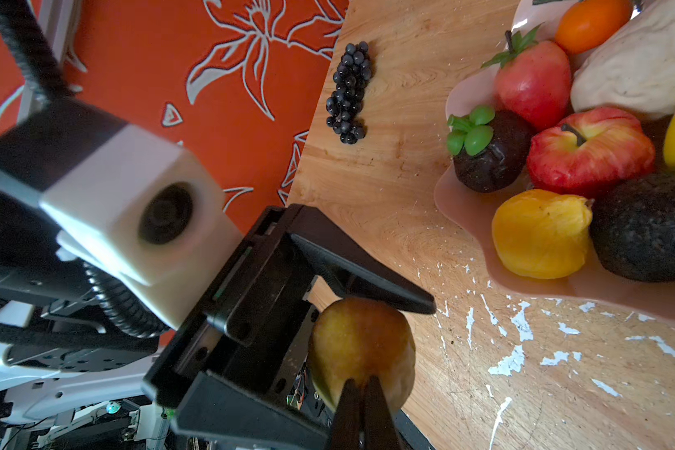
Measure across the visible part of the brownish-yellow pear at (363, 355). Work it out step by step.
True size ≈ 4.7 cm
Endpoints: (308, 351), (415, 359)
Size in pixels = √((415 − 308)² + (359 − 351)²) = 107 px
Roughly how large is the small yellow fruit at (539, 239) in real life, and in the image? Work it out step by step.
True size ≈ 5.4 cm
Endpoints: (533, 278), (548, 191)
Size in pixels = √((548 − 533)² + (278 − 191)²) = 88 px
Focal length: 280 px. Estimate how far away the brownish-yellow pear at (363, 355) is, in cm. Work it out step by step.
Distance = focal length × true size / size in pixels = 280 × 4.7 / 107 = 12.3 cm
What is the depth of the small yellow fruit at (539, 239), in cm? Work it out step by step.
Distance = focal length × true size / size in pixels = 280 × 5.4 / 88 = 17.2 cm
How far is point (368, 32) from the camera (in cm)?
54.4
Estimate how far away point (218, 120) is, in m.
0.594
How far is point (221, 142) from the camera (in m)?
0.609
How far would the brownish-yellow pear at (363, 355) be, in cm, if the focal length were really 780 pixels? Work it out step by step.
Distance = focal length × true size / size in pixels = 780 × 4.7 / 107 = 34.3 cm
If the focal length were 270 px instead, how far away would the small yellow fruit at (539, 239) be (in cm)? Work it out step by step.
Distance = focal length × true size / size in pixels = 270 × 5.4 / 88 = 16.6 cm
